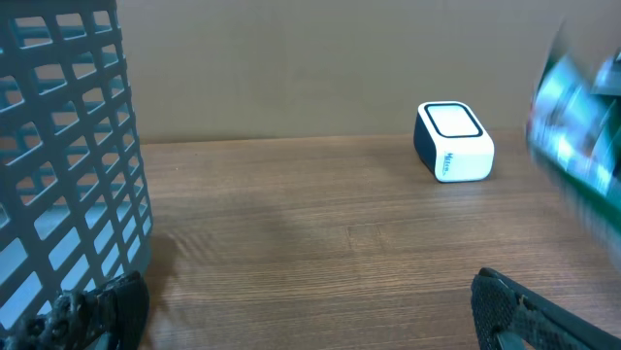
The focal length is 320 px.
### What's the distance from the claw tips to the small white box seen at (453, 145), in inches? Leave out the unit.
16.3

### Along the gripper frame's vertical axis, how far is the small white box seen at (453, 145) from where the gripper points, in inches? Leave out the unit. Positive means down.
3.4

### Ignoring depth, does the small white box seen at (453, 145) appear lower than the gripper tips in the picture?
no

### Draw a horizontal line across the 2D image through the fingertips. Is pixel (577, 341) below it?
yes

